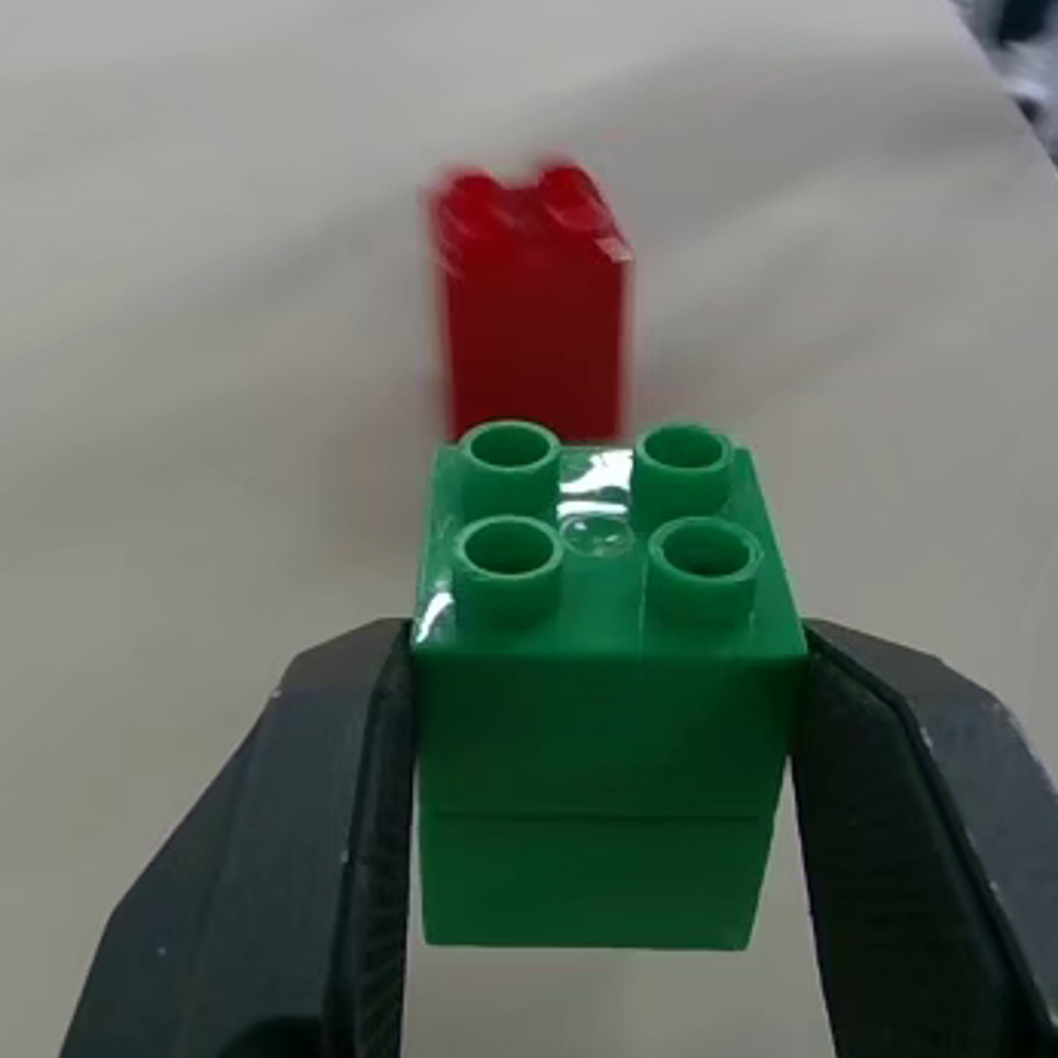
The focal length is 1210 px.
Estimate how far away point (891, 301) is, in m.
0.247
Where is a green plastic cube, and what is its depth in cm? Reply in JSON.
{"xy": [606, 628], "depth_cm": 9.5}
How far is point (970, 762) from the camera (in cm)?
7.1
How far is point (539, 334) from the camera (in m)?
0.199
